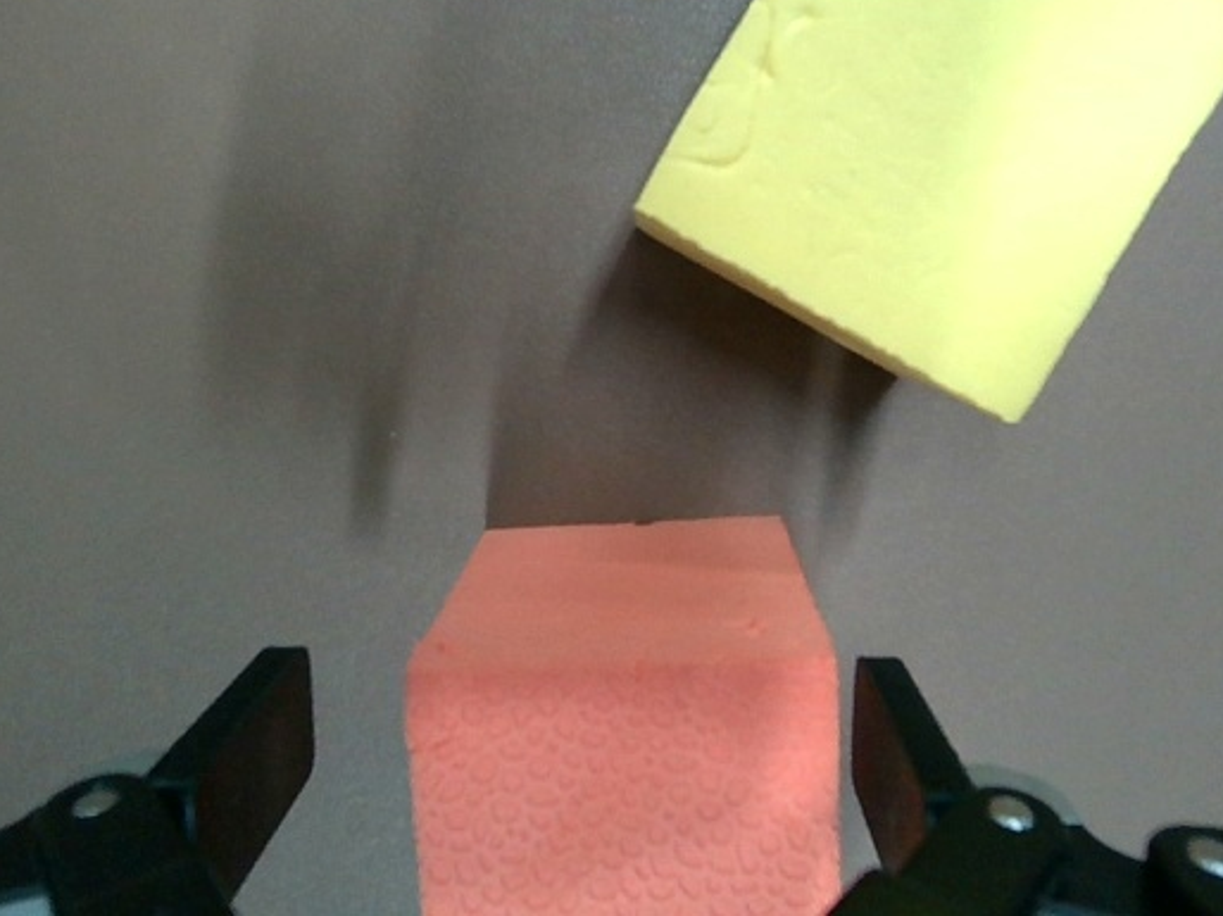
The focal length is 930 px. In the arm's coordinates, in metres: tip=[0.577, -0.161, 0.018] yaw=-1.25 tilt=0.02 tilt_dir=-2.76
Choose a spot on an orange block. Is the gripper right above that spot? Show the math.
Orange block: at (626, 738)
Where the gripper would land: (584, 703)
Offset right in the picture ≈ 0.009 m
Offset up in the picture ≈ 0.014 m (measured in the arm's xy plane; from this camera angle, the point appears below the landing spot)
Picture right, in the arm's axes = (cos(yaw), sin(yaw)) = (cos(-1.25), sin(-1.25)) = (0.315, -0.949)
Picture up, in the arm's axes = (-sin(yaw), cos(yaw)) = (0.949, 0.315)
Move = offset right × picture right + offset up × picture up = 0.009 × (0.315, -0.949) + 0.014 × (0.949, 0.315) = (0.016, -0.004) m
Target = tip + move = (0.577, -0.161) + (0.016, -0.004) = (0.593, -0.165) m
Distance to move = √(0.016² + (-0.004)²) = 0.016 m
Lined up (within 0.02 m)? 0.016 < 0.02, so yes
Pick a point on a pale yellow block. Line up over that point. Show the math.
Pale yellow block: at (955, 96)
Where the gripper would land: (584, 703)
Offset right in the picture ≈ 0.053 m
Offset up in the picture ≈ 0.098 m
Picture right, in the arm's axes = (cos(yaw), sin(yaw)) = (cos(-1.25), sin(-1.25)) = (0.315, -0.949)
Picture up, in the arm's axes = (-sin(yaw), cos(yaw)) = (0.949, 0.315)
Move = offset right × picture right + offset up × picture up = 0.053 × (0.315, -0.949) + 0.098 × (0.949, 0.315) = (0.110, -0.019) m
Target = tip + move = (0.577, -0.161) + (0.110, -0.019) = (0.687, -0.180) m
Distance to move = √(0.110² + (-0.019)²) = 0.112 m
Already lined up (within 0.02 m)? 0.112 ≥ 0.02, so no
